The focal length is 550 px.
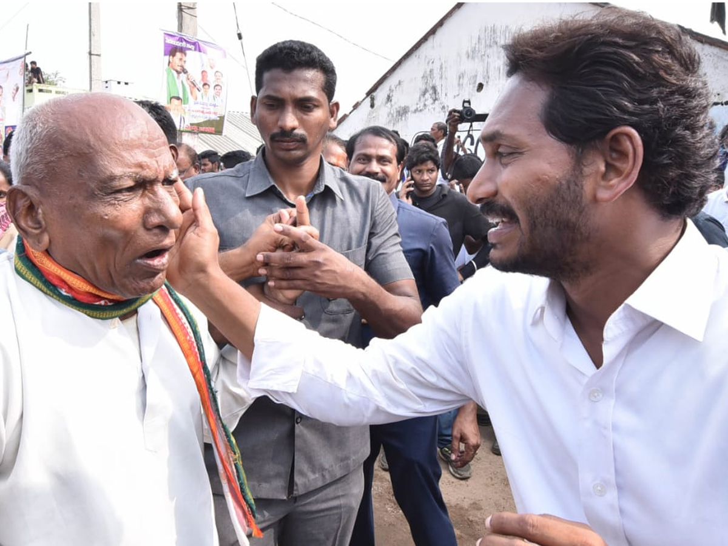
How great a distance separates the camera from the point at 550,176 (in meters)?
1.32

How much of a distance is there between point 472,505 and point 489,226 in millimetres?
2330

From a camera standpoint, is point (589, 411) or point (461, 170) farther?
point (461, 170)

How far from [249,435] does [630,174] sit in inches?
56.8

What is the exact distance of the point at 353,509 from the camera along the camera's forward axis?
2168 millimetres

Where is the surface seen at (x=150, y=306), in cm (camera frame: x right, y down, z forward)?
(-56, 9, 145)

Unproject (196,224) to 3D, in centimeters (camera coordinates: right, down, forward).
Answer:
(-50, -15, 166)

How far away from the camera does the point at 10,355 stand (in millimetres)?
1109

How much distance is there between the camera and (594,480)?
4.06 feet

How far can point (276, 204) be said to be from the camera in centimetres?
209

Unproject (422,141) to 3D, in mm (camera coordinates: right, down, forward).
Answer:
(736, -1659, 6930)

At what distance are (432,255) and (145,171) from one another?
194 cm

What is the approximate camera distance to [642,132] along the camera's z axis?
1270mm

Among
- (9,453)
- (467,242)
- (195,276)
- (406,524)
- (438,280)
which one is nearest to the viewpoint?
(9,453)

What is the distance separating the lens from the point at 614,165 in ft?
4.25

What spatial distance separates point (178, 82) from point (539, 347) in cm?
837

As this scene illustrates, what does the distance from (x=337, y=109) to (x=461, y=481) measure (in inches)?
123

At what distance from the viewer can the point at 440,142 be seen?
462 inches

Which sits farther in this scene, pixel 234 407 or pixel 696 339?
pixel 234 407

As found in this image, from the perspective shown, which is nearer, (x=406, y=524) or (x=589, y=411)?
(x=589, y=411)

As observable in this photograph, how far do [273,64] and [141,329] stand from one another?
4.33ft

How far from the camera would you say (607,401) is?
1.24 meters

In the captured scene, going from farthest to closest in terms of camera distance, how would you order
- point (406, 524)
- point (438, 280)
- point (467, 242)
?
1. point (467, 242)
2. point (406, 524)
3. point (438, 280)
